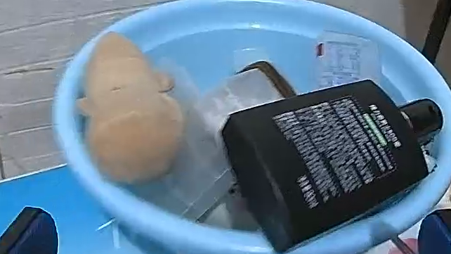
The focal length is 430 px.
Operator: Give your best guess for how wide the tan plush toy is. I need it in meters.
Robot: 0.042 m.
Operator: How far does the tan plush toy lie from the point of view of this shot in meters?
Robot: 0.190 m.
